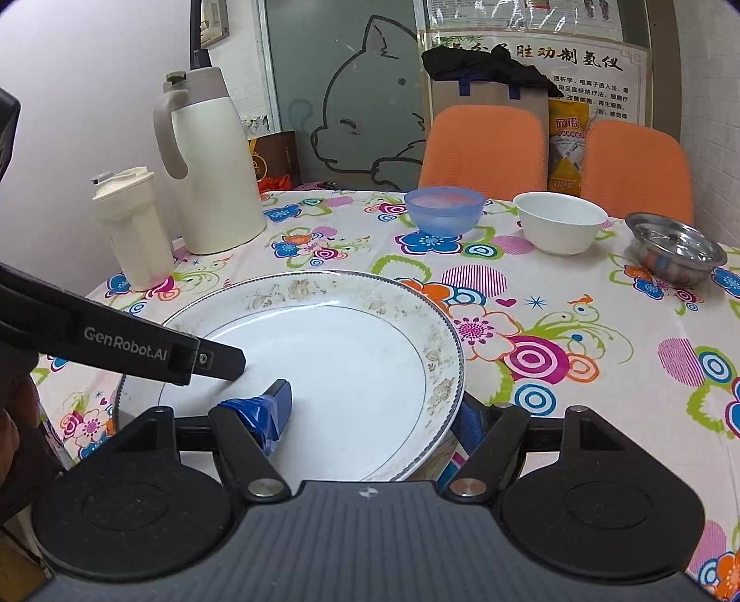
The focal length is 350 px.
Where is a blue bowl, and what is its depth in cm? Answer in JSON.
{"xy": [440, 212], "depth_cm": 36.1}
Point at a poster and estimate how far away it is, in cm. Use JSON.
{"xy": [602, 74], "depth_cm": 85.3}
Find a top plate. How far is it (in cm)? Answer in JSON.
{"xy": [371, 360], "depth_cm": 16.6}
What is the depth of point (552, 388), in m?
0.195
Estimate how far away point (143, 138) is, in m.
0.507
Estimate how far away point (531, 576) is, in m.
0.033
